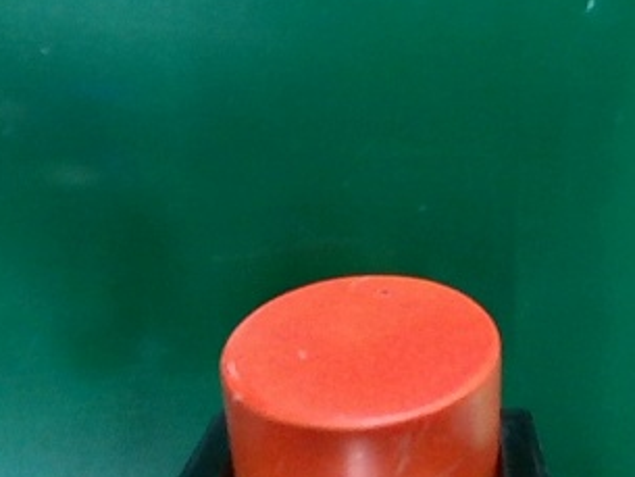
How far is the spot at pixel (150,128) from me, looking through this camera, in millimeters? Around 158 mm.
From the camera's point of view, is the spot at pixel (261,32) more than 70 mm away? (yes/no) Yes
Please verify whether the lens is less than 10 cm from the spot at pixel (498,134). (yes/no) No
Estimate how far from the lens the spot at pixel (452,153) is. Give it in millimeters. Roughly 168 mm from the viewpoint.
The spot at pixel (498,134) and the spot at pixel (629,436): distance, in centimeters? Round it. Approximately 8 cm.
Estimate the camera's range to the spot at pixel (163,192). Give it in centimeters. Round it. Roughly 16 cm from the viewpoint.
